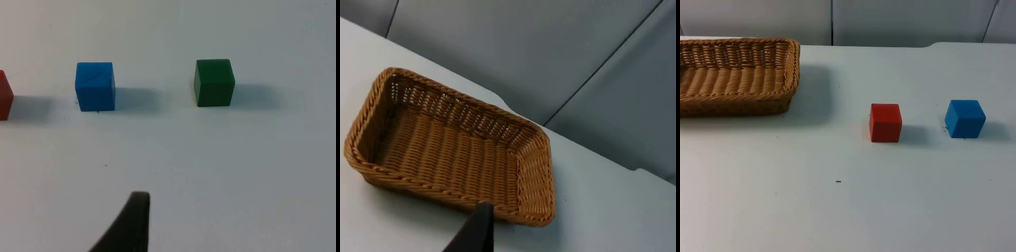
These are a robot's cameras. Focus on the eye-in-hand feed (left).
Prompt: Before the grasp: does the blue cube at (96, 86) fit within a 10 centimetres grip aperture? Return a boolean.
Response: true

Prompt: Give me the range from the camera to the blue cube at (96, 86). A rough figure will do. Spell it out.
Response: forty-seven centimetres

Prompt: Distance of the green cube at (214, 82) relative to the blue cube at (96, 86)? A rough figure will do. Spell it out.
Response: sixteen centimetres

